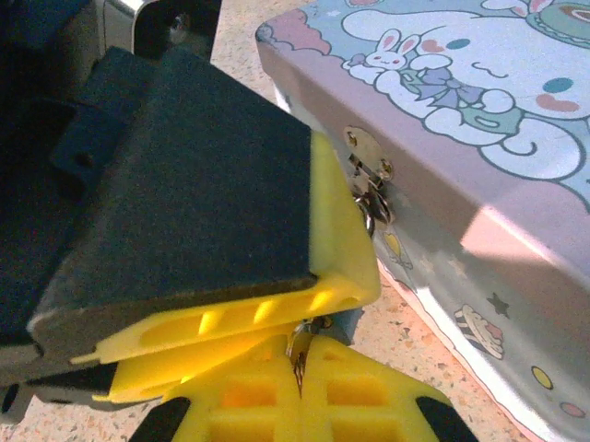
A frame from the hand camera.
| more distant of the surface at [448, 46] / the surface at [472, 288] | surface at [448, 46] |
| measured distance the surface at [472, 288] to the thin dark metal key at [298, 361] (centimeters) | 5.0 |
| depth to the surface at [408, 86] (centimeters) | 10.4 |
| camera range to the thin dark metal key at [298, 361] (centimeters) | 7.9 |
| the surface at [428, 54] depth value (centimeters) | 11.3 |
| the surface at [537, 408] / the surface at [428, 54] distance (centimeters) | 10.6 |
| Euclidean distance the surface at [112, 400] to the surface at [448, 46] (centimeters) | 13.7 |
